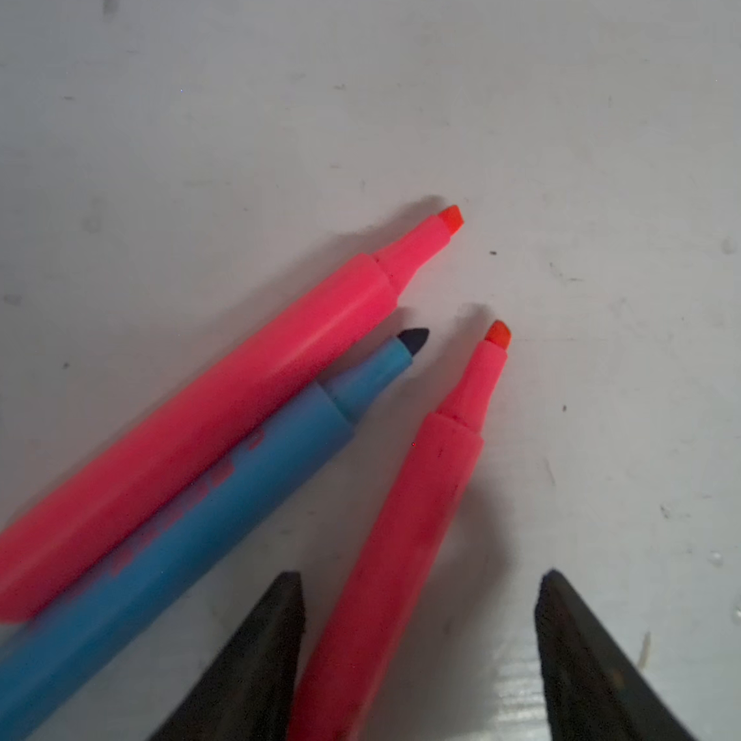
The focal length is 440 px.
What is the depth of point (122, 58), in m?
0.106
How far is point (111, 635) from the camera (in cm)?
8.0
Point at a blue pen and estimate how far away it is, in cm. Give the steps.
Position in the image: (10, 693)
Opposite edges: (149, 521), (198, 578)
Apparent size = √((198 - 149)² + (578 - 521)²) = 75 px
Actual size ≈ 1.4 cm
Distance = focal length × actual size / apparent size = 440 × 1.4 / 75 = 8.2 cm
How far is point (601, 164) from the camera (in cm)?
12.5
